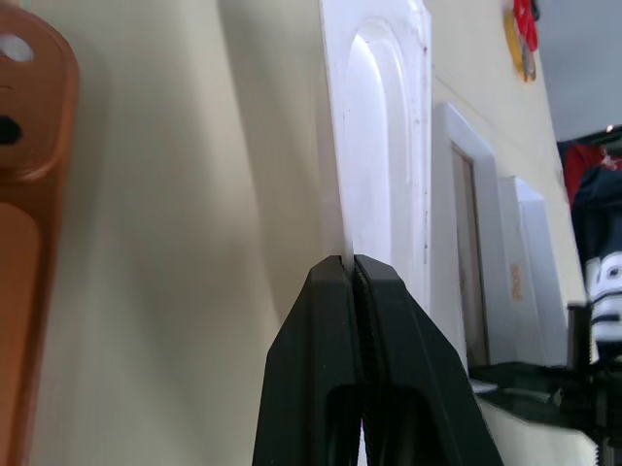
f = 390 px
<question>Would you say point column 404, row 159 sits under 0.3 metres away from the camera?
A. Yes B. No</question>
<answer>A.</answer>
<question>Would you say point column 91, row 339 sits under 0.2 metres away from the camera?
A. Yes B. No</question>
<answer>A.</answer>
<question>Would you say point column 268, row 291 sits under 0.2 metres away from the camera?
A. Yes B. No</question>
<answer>A.</answer>
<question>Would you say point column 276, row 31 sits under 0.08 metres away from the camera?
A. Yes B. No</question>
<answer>B.</answer>
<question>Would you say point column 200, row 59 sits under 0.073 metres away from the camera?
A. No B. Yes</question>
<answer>A.</answer>
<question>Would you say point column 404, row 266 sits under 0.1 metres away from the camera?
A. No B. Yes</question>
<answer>A.</answer>
